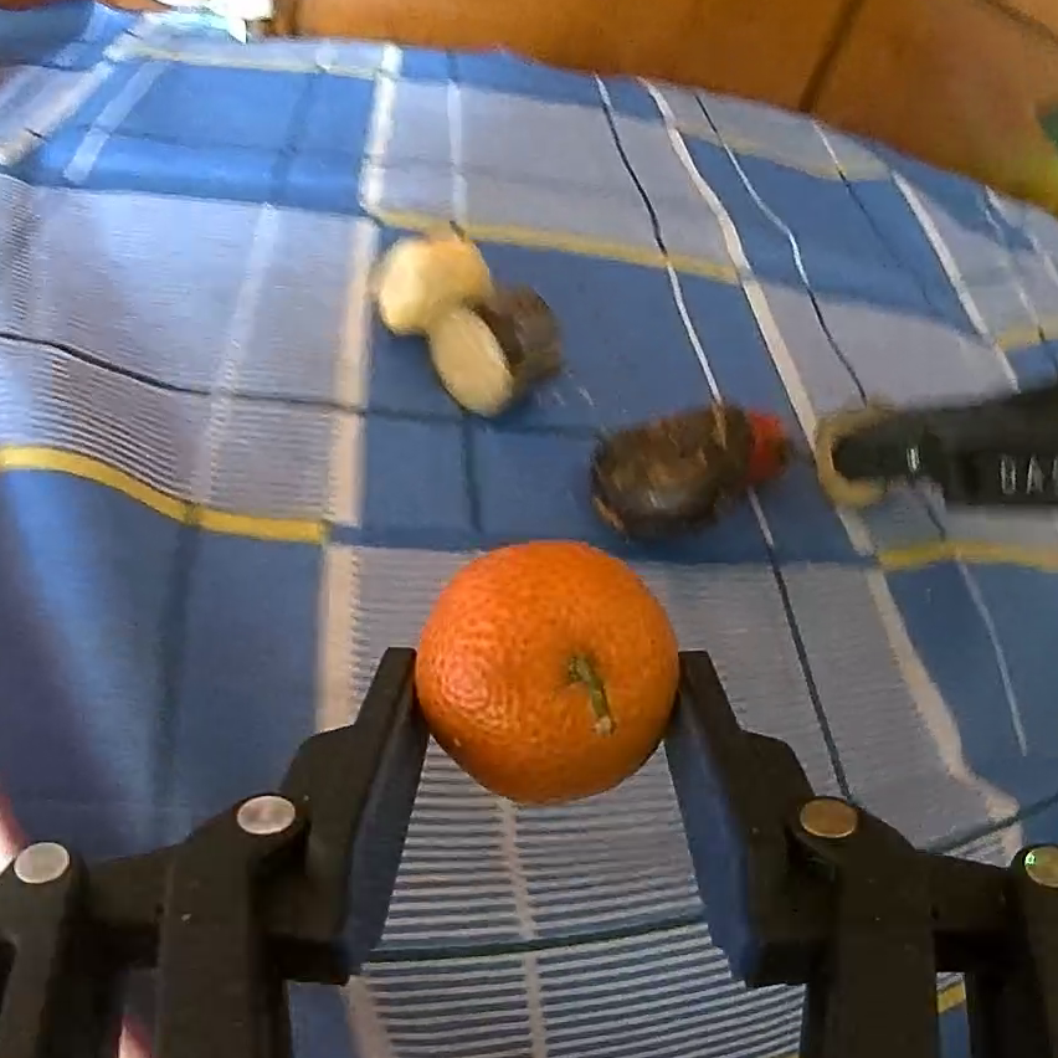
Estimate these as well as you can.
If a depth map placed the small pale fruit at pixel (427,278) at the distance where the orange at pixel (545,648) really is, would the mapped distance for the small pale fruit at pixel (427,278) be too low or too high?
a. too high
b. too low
b. too low
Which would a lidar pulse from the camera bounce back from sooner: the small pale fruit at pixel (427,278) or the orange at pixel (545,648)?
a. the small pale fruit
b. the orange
b. the orange
